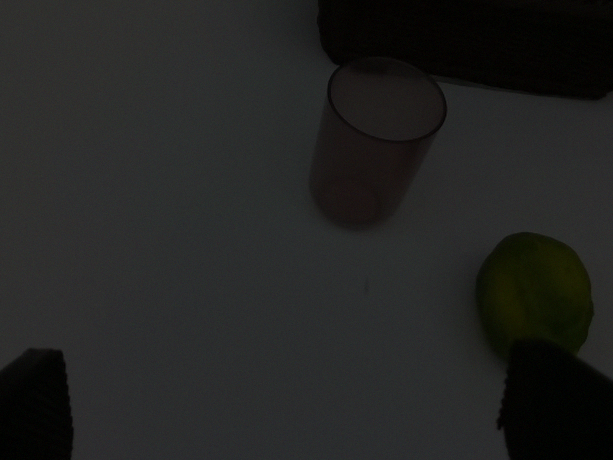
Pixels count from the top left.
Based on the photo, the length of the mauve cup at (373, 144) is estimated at 10.8 cm.
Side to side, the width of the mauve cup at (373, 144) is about 6.6 cm.
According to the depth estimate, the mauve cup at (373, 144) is 35.5 cm from the camera.
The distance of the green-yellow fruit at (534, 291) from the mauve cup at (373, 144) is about 11.8 cm.
